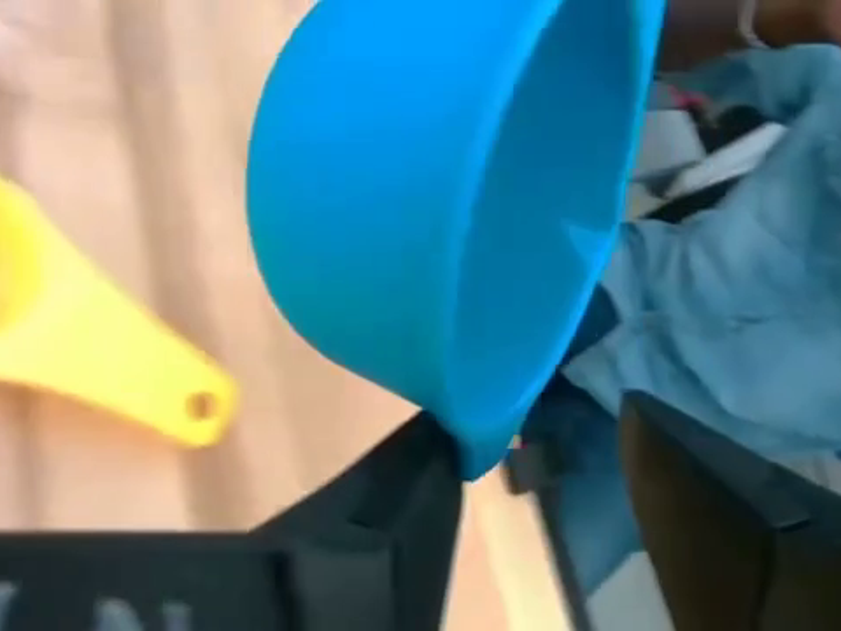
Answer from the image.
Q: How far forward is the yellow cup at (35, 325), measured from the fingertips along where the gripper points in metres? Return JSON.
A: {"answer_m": 0.065}
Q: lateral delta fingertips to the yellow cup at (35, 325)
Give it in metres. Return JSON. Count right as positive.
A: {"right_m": -0.150}
